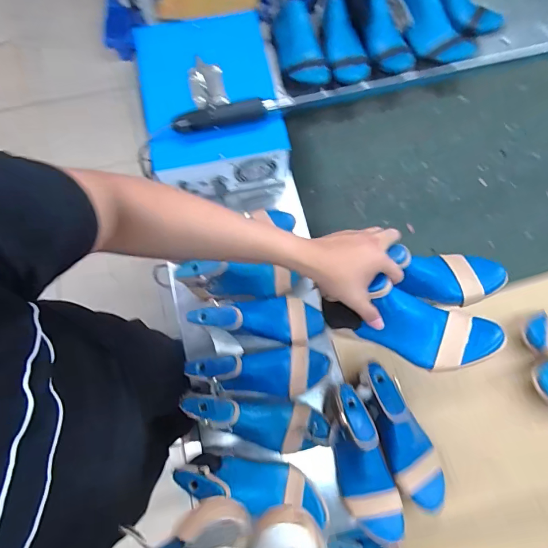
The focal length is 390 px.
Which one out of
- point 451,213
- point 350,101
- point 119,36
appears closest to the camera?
point 451,213

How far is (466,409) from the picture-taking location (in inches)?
28.10

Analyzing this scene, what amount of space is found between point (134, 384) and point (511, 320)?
2.411 feet

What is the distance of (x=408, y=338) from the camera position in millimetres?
524

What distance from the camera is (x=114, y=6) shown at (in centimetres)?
205.6

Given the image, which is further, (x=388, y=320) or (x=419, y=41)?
(x=419, y=41)

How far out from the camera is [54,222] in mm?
309

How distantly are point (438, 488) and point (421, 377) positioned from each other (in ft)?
0.632

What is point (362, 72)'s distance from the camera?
90.1 cm

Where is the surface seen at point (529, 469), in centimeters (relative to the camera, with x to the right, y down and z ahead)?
(44.2, 33.7, 66.9)

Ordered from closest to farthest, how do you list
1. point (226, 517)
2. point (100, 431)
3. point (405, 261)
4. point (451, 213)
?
point (226, 517) → point (405, 261) → point (100, 431) → point (451, 213)

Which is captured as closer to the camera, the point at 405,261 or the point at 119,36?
the point at 405,261

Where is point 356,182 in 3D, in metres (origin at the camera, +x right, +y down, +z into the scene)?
(0.191, -0.213, 0.898)

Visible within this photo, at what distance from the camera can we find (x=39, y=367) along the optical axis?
242mm

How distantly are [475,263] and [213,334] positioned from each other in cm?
43.9

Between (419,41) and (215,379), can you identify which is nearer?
(215,379)

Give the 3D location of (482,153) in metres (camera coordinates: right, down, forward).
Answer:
(0.480, -0.279, 0.892)

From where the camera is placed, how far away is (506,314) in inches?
30.29

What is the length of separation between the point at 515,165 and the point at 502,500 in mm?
698

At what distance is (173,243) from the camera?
0.449 m

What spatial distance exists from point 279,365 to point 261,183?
38.5cm

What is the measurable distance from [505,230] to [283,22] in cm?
70.9

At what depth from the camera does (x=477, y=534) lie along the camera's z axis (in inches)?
25.94
